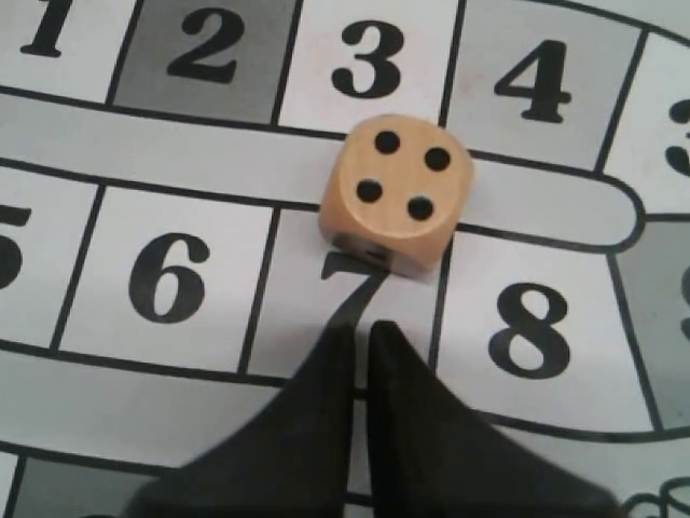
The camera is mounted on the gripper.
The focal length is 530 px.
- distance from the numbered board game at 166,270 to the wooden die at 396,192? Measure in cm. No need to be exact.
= 6
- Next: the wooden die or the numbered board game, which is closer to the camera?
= wooden die
